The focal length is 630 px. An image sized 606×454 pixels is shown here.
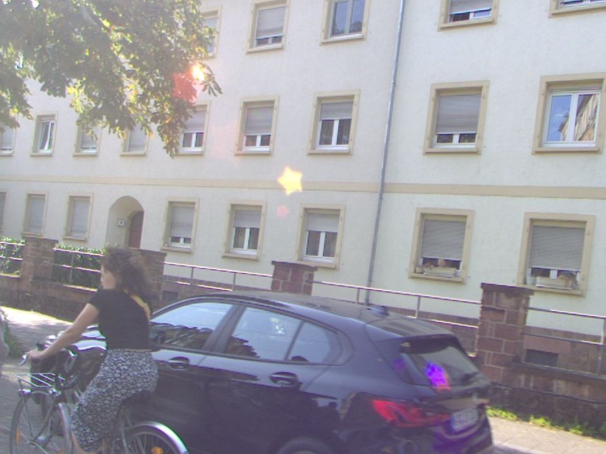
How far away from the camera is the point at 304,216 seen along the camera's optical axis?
1780cm

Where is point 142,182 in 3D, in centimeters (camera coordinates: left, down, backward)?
(538, -140, -2172)

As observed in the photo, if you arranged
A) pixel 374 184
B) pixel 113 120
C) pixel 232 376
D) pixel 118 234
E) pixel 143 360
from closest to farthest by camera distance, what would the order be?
pixel 143 360 → pixel 232 376 → pixel 113 120 → pixel 374 184 → pixel 118 234

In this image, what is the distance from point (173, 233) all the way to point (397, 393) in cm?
1772

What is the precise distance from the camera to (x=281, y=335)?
4.42 metres

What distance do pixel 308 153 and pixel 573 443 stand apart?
12139 mm

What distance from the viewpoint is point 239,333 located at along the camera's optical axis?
4.60m

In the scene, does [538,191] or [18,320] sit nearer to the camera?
[18,320]

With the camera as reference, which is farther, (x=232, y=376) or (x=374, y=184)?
(x=374, y=184)

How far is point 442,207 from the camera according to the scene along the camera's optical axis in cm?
1531

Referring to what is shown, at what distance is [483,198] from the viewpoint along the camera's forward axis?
580 inches

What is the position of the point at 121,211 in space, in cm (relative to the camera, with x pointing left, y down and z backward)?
(638, -49, -2268)

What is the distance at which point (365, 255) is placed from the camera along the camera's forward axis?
1635cm

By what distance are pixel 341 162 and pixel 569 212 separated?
20.1 ft

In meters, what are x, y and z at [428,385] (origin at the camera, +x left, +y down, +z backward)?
(-0.81, 0.99, -3.95)

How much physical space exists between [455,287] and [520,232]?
1.95 metres

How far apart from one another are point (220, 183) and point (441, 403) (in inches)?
642

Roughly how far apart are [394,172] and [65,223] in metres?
13.7

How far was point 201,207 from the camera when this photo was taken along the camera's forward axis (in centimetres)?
1997

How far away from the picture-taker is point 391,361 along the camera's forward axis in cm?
401

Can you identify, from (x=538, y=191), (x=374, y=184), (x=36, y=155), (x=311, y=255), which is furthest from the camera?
(x=36, y=155)

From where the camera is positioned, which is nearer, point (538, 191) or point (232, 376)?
point (232, 376)

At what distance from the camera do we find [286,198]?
18106mm
